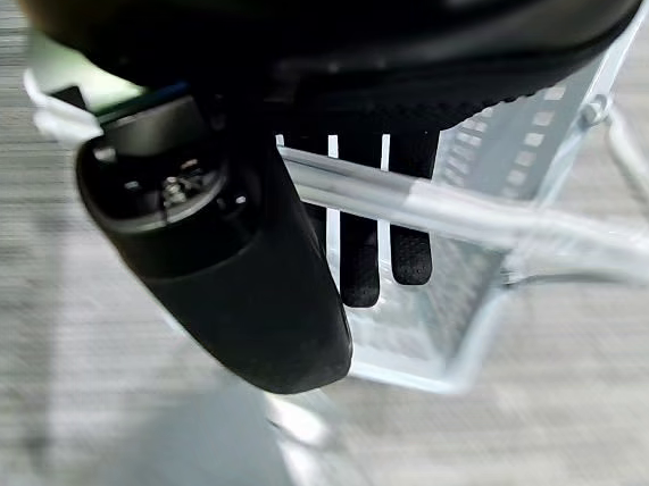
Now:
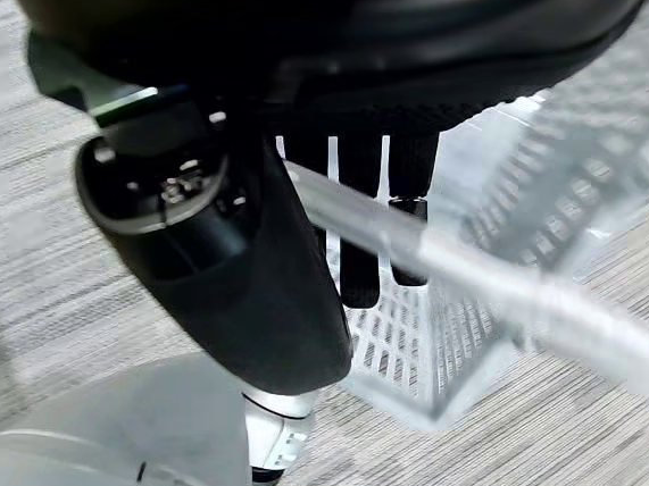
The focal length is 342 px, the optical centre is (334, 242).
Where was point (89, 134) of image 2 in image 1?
hidden
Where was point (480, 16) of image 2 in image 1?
on the gripper
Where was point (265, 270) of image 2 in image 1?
on the gripper
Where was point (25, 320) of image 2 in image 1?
hidden
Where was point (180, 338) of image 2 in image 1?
hidden
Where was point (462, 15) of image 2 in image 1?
on the gripper
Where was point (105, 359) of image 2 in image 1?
hidden
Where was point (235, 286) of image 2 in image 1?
on the gripper
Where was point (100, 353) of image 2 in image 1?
hidden
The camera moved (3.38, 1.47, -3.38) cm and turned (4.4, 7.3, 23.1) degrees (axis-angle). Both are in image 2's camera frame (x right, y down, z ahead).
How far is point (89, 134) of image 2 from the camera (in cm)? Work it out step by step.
In image 1: hidden, so can't triangulate
Depth ≈ 72.7 cm
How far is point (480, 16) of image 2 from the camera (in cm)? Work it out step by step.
In image 1: it moves with the camera, so can't triangulate
Depth ≈ 4.6 cm
